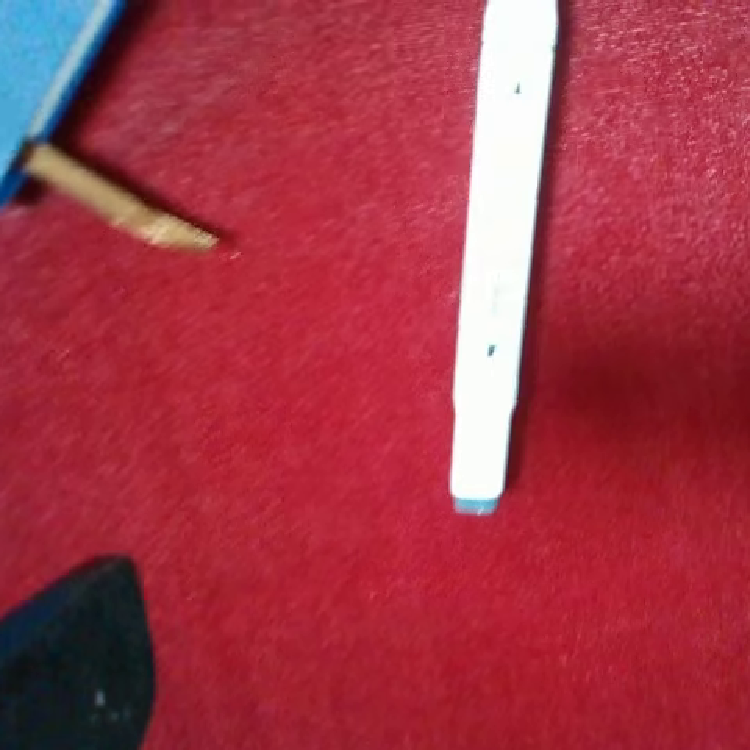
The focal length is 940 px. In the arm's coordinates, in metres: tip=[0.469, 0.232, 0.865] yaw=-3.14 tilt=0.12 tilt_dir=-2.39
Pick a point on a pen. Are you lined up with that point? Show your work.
Pen: pixel (497, 252)
Spot straight below the gripper: (472, 349)
Error right in the image ≈ 0.006 m
Error up in the image ≈ 0.025 m
Image right, in the arm's axes = (cos(yaw), sin(yaw)) = (cos(-3.14), sin(-3.14)) = (-1.000, -0.002)
Image up, in the arm's axes = (-sin(yaw), cos(yaw)) = (0.002, -1.000)
Move = error right × image right + error up × image up = 0.006 × (-1.000, -0.002) + 0.025 × (0.002, -1.000) = (-0.006, -0.025) m
Target = tip + move = (0.469, 0.232) + (-0.006, -0.025) = (0.463, 0.207) m
Length of the move = √((-0.006)² + (-0.025)²) = 0.026 m
Lined up (within 0.02 m)? 0.026 ≥ 0.02, so no
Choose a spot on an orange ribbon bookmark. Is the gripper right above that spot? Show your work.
Orange ribbon bookmark: pixel (127, 211)
Spot straight below the gripper: (472, 349)
Error right in the image ≈ -0.079 m
Error up in the image ≈ 0.036 m
Image right, in the arm's axes = (cos(yaw), sin(yaw)) = (cos(-3.14), sin(-3.14)) = (-1.000, -0.002)
Image up, in the arm's axes = (-sin(yaw), cos(yaw)) = (0.002, -1.000)
Move = error right × image right + error up × image up = -0.079 × (-1.000, -0.002) + 0.036 × (0.002, -1.000) = (0.079, -0.036) m
Target = tip + move = (0.469, 0.232) + (0.079, -0.036) = (0.548, 0.196) m
Length of the move = √(0.079² + (-0.036)²) = 0.087 m
Lined up (within 0.02 m)? 0.087 ≥ 0.02, so no
